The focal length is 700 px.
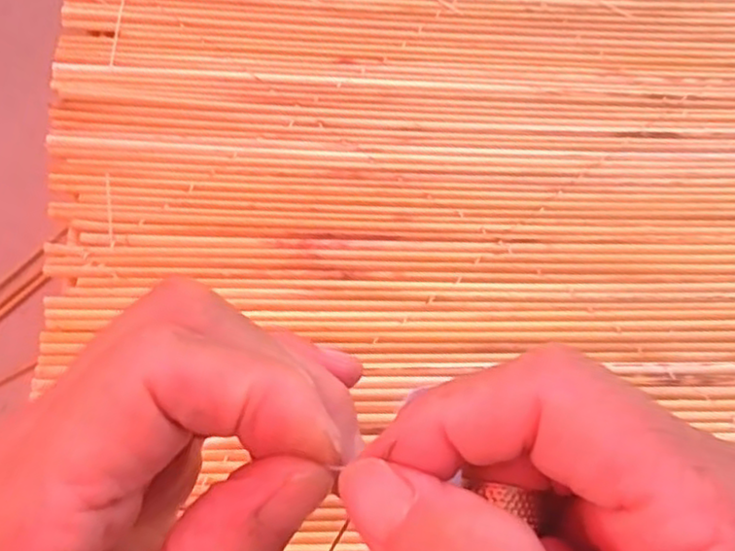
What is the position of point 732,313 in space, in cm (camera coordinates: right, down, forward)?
(21.2, 2.4, 40.4)

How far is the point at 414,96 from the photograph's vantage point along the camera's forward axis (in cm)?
46.0

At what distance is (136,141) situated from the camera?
1.427 ft

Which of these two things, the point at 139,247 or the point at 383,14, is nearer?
the point at 139,247

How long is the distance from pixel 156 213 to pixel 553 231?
233 millimetres

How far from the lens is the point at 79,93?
44.3cm

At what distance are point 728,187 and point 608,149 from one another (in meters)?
0.078

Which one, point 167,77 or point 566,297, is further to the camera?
point 167,77

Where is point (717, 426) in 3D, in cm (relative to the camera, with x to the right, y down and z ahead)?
(19.3, 8.4, 37.5)

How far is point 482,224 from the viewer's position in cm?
42.3

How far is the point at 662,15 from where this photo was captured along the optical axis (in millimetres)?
495

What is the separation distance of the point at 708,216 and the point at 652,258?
48mm

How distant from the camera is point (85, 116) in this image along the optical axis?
440 mm

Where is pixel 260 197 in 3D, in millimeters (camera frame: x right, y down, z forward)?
(-63, -43, 426)

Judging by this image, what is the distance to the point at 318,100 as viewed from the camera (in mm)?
456

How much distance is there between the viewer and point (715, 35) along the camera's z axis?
1.603 ft

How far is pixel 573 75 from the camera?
1.548 feet

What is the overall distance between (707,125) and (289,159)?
0.266m

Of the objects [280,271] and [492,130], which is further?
[492,130]

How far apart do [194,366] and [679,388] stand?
33.3cm

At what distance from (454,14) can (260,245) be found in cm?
20.7
